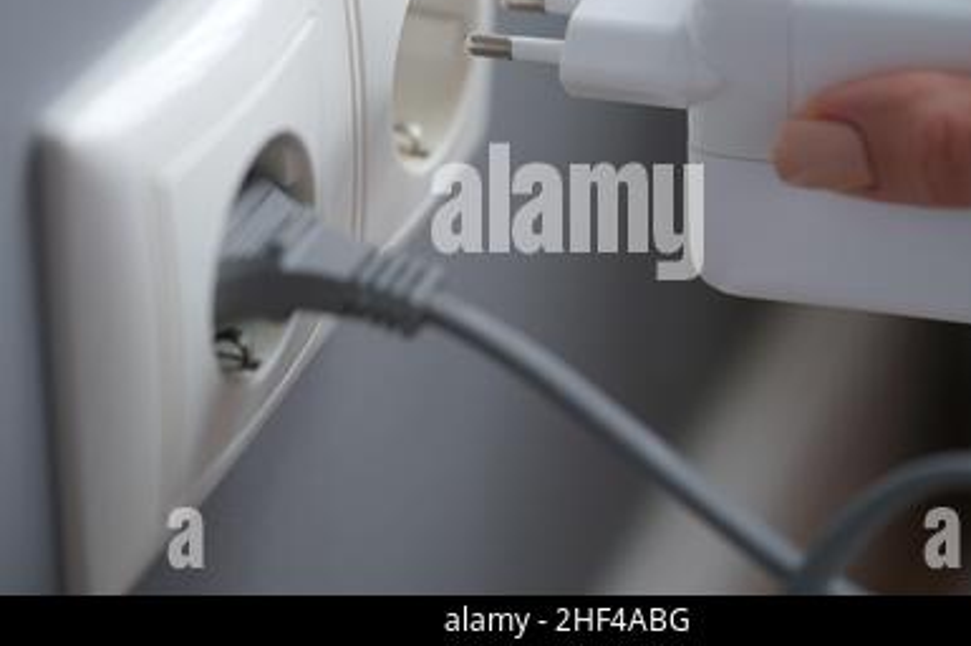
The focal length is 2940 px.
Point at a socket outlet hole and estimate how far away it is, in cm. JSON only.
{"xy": [266, 334], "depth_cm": 46.3}
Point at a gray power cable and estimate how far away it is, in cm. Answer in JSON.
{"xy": [414, 296], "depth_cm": 43.2}
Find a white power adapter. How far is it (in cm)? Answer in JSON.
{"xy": [783, 64], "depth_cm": 44.6}
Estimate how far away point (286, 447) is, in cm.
50.0
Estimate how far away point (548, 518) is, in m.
0.65
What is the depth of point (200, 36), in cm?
42.9
